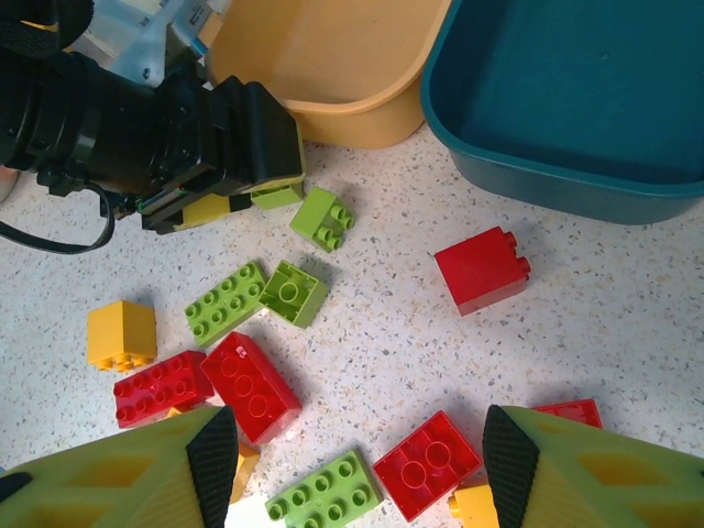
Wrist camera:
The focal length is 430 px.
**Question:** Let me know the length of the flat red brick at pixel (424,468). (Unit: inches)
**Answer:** ~1.9 inches.

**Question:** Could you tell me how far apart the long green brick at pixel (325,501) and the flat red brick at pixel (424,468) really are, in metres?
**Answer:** ~0.063 metres.

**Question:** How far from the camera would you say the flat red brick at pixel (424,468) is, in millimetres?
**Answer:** ~216 millimetres.

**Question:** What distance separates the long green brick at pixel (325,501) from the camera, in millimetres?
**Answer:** ~238 millimetres.

